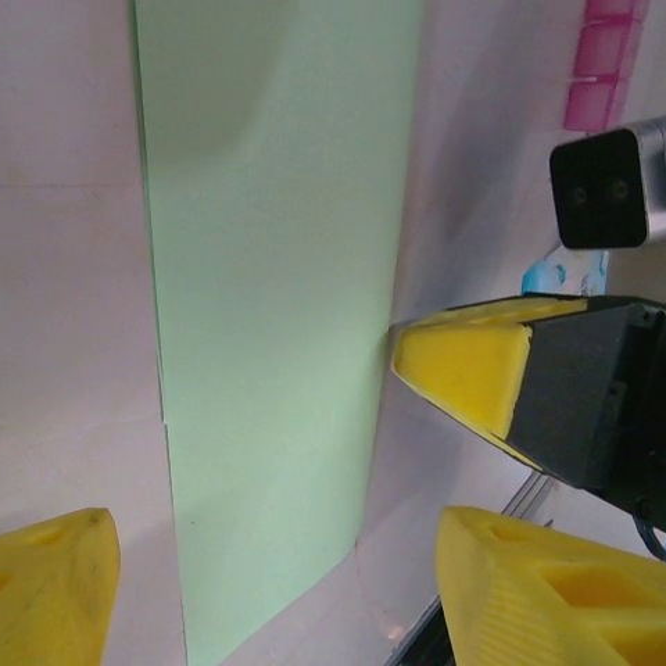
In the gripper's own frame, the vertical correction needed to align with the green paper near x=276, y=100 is 6.5 centimeters up.
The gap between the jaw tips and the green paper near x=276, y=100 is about 9.8 centimeters.
